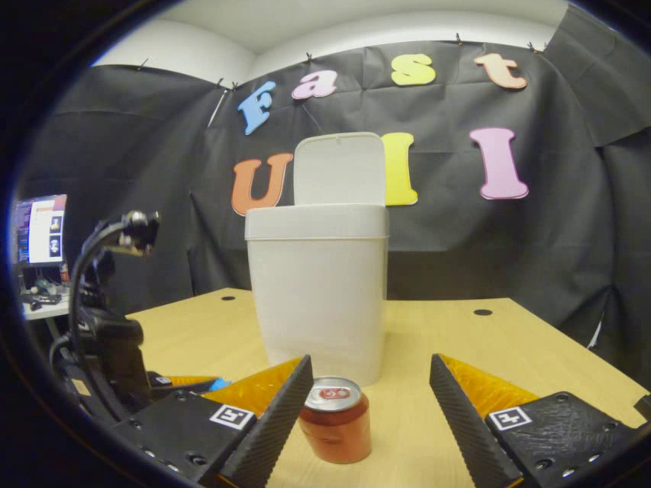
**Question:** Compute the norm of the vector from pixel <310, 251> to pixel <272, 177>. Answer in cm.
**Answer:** about 78.0 cm

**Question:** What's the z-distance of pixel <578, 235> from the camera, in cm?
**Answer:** about 46.7 cm

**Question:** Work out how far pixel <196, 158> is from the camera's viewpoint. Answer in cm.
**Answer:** about 117.6 cm

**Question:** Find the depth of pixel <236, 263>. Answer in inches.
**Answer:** about 41.3 in

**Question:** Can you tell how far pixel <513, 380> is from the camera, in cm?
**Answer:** about 23.9 cm

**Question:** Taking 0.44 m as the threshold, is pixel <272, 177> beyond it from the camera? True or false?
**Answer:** true

